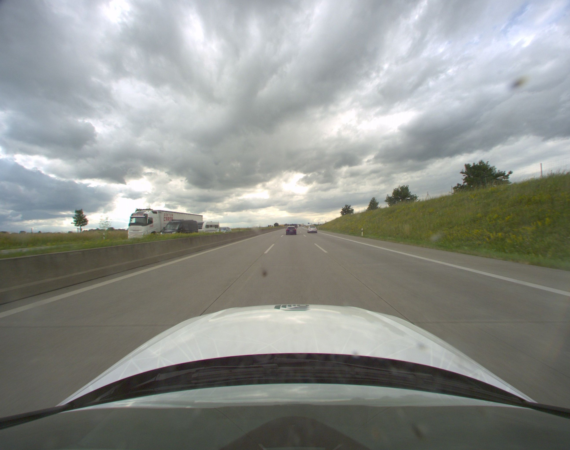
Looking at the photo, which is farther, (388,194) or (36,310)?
(388,194)

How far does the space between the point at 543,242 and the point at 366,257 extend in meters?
9.39

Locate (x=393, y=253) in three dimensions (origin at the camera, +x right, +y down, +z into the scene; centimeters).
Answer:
(548, 153, 1114)

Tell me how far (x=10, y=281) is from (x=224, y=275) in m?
4.49

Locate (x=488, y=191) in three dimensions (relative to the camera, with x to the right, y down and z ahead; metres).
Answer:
(19.79, -3.16, 21.15)

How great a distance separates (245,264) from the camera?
852cm

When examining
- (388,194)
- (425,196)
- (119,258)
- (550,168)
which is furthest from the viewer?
(388,194)

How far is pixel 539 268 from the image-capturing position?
6.89 m

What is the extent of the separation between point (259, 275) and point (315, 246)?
9.15 metres

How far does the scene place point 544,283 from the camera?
523 centimetres

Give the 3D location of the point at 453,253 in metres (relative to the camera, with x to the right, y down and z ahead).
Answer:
(8.33, 1.48, 10.80)

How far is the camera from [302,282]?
5.75 meters

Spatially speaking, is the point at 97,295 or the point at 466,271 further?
the point at 466,271

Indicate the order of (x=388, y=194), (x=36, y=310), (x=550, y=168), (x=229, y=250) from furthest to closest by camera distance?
(x=388, y=194)
(x=550, y=168)
(x=229, y=250)
(x=36, y=310)

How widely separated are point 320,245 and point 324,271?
911 cm

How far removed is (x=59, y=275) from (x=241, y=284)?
473cm

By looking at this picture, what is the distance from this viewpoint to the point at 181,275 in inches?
267

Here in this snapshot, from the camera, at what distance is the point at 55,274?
5.44 meters

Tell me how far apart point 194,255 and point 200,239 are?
2.87 metres

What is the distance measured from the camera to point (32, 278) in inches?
195

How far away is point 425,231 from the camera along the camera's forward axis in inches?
835

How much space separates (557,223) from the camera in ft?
38.1
